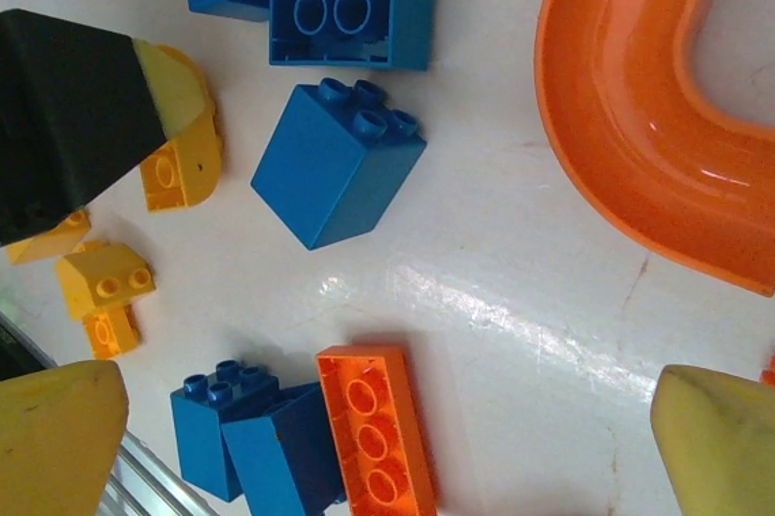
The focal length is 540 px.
State whether the orange brick @ (365, 378) lies to the right or left of the curved arch as seen in the image.
Answer:
Left
Based on this camera view, which vertical direction (down or up) increases the gripper's clearance from the curved arch?
Answer:
Down
Quick one: is the orange brick @ (365, 378) closer to the lens than the curved arch, or farther?
Answer:
Farther
